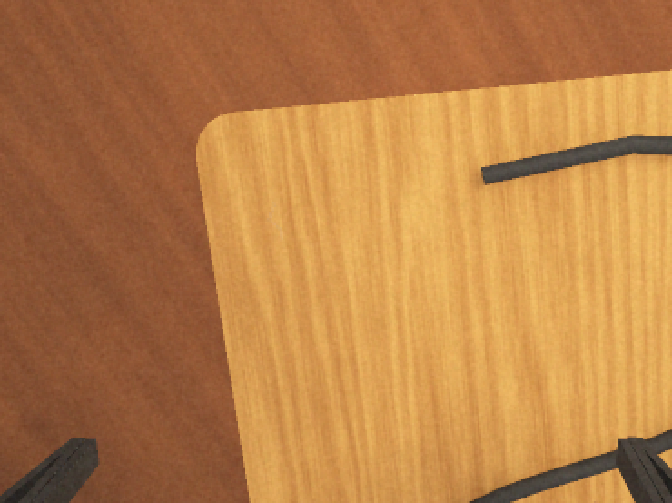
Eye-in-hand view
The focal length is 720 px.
Operator: What distance separates the surface at (79, 318) from the camera?
Robot: 7.8 inches.
Operator: how far away is the surface at (474, 456) from the camera in this shot
Robot: 7.7 inches.
Operator: Range to the surface at (409, 135)?
Robot: 7.0 inches.
Operator: What distance separates the surface at (256, 336) from the camera?
Robot: 7.6 inches.
Operator: How much is the distance from the surface at (531, 129) to the surface at (474, 456)?
Robot: 3.5 inches.
Operator: how far is the surface at (35, 251) from the surface at (79, 318) in real life
Robot: 0.8 inches.
